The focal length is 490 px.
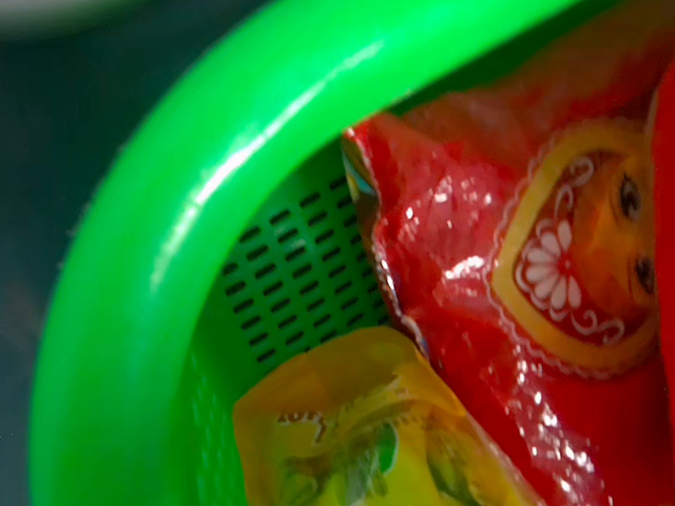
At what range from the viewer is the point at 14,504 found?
0.14 meters

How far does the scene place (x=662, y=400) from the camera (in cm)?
12.4

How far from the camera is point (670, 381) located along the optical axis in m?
0.11

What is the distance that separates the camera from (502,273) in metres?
0.12

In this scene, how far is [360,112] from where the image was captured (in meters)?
0.07

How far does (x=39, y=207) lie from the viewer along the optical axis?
4.92 inches

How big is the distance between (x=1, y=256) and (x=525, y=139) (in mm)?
135

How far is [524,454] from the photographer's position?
0.12 m

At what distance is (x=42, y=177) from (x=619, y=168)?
13.9cm

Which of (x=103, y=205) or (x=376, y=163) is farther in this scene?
(x=376, y=163)

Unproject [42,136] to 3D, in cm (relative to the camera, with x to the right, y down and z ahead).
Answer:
(-8.0, -3.0, 12.2)

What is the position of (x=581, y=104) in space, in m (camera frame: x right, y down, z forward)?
(0.051, -0.030, 0.116)

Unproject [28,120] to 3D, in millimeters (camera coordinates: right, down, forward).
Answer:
(-82, -33, 120)

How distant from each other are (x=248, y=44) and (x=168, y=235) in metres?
0.02

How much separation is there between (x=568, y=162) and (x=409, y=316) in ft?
0.15

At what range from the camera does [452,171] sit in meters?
0.11

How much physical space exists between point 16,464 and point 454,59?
0.16 m

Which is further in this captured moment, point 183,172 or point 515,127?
point 515,127

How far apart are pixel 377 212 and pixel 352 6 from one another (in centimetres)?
5.7

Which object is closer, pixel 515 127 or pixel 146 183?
pixel 146 183

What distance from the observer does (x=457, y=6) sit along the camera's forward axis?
0.214ft
